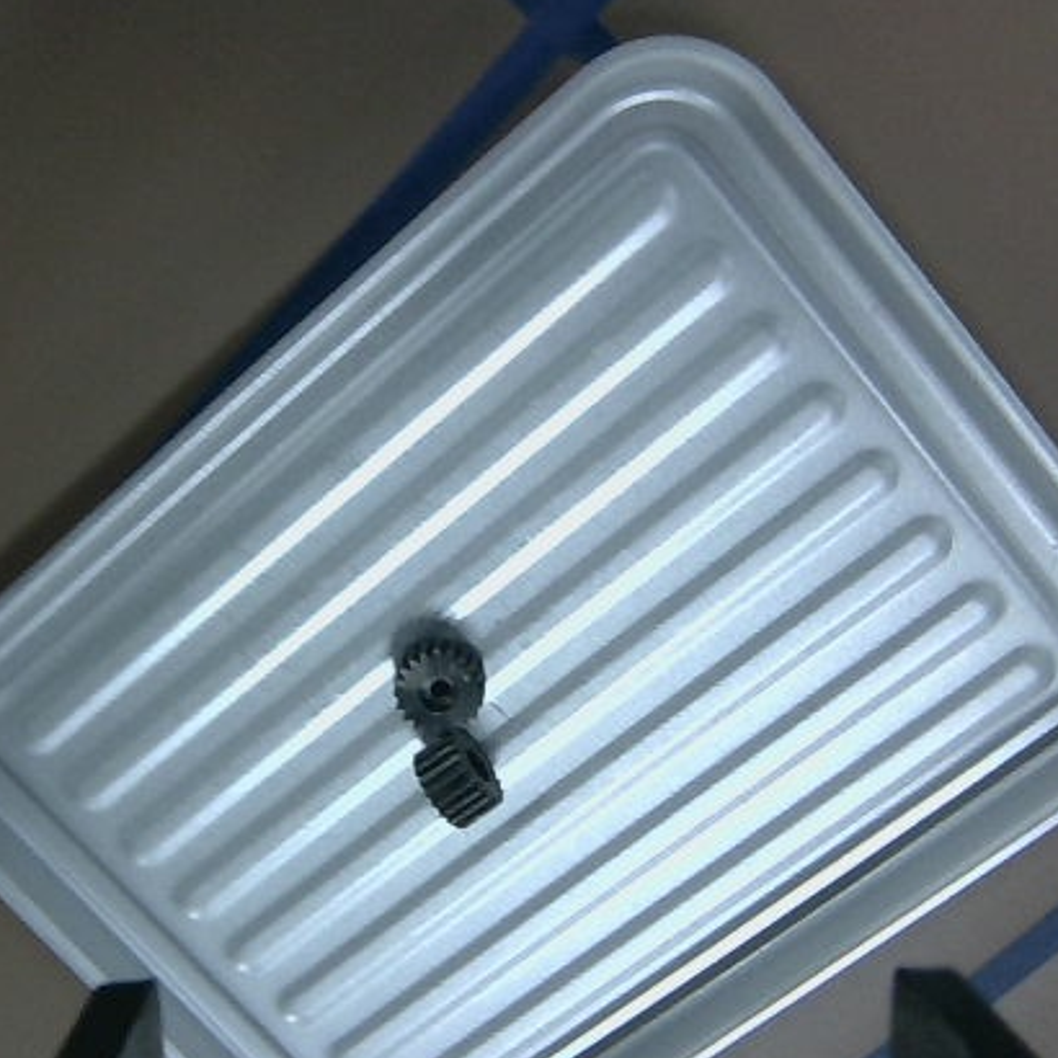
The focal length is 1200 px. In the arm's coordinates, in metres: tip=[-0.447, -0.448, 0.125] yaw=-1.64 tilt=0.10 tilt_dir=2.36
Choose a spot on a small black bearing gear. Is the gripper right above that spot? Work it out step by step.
Small black bearing gear: pixel (458, 775)
Where the gripper would land: (517, 706)
Offset right in the image ≈ -0.014 m
Offset up in the image ≈ -0.012 m
Image right, in the arm's axes = (cos(yaw), sin(yaw)) = (cos(-1.64), sin(-1.64)) = (-0.069, -0.998)
Image up, in the arm's axes = (-sin(yaw), cos(yaw)) = (0.998, -0.069)
Move = offset right × image right + offset up × image up = -0.014 × (-0.069, -0.998) + (-0.012) × (0.998, -0.069) = (-0.011, 0.015) m
New position = tip + move = (-0.447, -0.448) + (-0.011, 0.015) = (-0.458, -0.433) m
Distance to move = √((-0.011)² + 0.015²) = 0.019 m
Lined up (within 0.02 m)? 0.019 < 0.02, so yes
